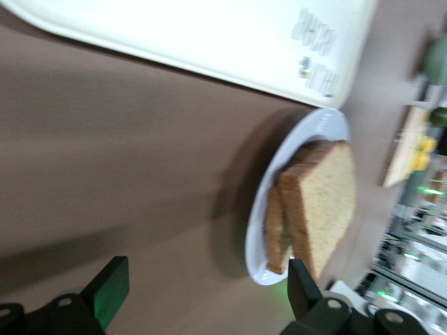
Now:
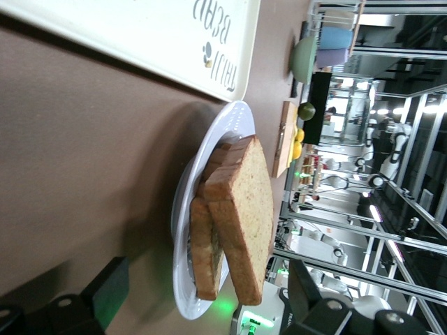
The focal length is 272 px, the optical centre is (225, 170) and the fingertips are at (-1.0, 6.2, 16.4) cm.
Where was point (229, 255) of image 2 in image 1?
[292, 237]
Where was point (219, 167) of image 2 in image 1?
[298, 164]
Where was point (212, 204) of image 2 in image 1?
[283, 191]
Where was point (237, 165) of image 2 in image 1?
[312, 164]
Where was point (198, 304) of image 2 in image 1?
[265, 274]
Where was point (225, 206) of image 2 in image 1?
[293, 195]
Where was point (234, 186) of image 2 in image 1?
[304, 181]
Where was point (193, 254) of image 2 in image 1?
[267, 231]
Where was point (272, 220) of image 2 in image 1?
[348, 221]
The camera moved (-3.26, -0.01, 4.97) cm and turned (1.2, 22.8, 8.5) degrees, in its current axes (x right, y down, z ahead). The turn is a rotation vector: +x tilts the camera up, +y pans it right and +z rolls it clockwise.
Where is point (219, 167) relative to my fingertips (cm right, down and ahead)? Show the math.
In image 1: (298, 164)
Lens distortion: small
Without the rotation = (298, 164) rotated by (-1.2, -22.8, -8.5) degrees = (187, 167)
Parallax in x = 187 - 219 = -32 px
Pixels from centre = 187 - 225 = -38 px
Depth = (focal length × move right - pixels from centre × move ahead) / parallax = (272 × (-3.26) - (-38) × 4.97) / (-32) = (-886.72 - (-188.86)) / (-32) = -697.86 / (-32) = 21.8 cm
Right of the camera = (x - centre x) × depth / focal length = (219 - 225) × 21.8 / 272 = -0.5 cm
Down from the camera = (y - centre y) × depth / focal length = (167 - 170) × 21.8 / 272 = -0.2 cm
From the fingertips = (right, down, depth) - fingertips = (-0.5, -0.2, 21.8) - (-1.0, 6.2, 16.4) = (0.5, -6.4, 5.4) cm
If I closed now, would that point be between the fingertips? no
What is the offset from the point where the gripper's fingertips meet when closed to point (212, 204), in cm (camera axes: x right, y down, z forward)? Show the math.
In image 1: (283, 191)
Lens distortion: small
Without the rotation = (283, 191) rotated by (-1.2, -22.8, -8.5) degrees = (177, 196)
Parallax in x = 177 - 212 = -35 px
Pixels from centre = 177 - 225 = -48 px
Depth = (focal length × move right - pixels from centre × move ahead) / parallax = (272 × (-3.26) - (-48) × 4.97) / (-35) = (-886.72 - (-238.56)) / (-35) = -648.16 / (-35) = 18.5 cm
Right of the camera = (x - centre x) × depth / focal length = (212 - 225) × 18.5 / 272 = -0.9 cm
Down from the camera = (y - centre y) × depth / focal length = (204 - 170) × 18.5 / 272 = 2.3 cm
From the fingertips = (right, down, depth) - fingertips = (-0.9, 2.3, 18.5) - (-1.0, 6.2, 16.4) = (0.1, -3.9, 2.1) cm
If I closed now, would that point be between the fingertips? no
